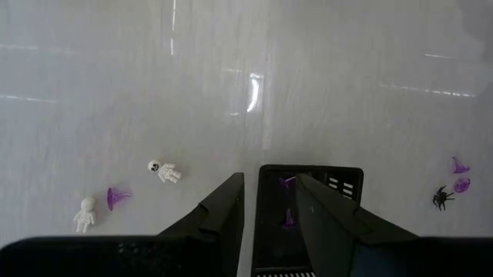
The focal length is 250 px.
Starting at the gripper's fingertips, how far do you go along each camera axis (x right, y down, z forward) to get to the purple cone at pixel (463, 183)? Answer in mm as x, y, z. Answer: (297, 42, 244)
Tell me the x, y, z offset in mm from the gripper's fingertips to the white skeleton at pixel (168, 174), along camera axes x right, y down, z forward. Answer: (-95, 16, 153)
